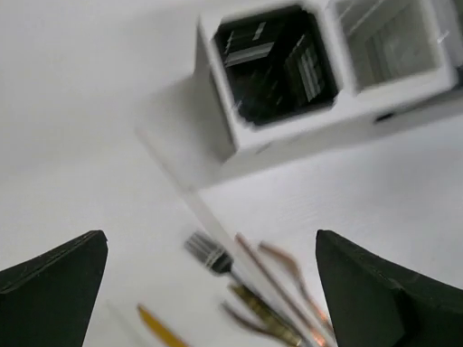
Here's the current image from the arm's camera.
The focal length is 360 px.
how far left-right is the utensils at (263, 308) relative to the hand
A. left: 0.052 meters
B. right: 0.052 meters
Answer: B.
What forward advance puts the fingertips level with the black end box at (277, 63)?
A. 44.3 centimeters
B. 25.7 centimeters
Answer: B.
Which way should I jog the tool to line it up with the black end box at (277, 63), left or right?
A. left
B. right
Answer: B.
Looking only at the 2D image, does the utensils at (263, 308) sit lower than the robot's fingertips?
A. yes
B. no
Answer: A.
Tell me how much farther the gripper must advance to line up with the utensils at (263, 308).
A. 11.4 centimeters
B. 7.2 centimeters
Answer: B.
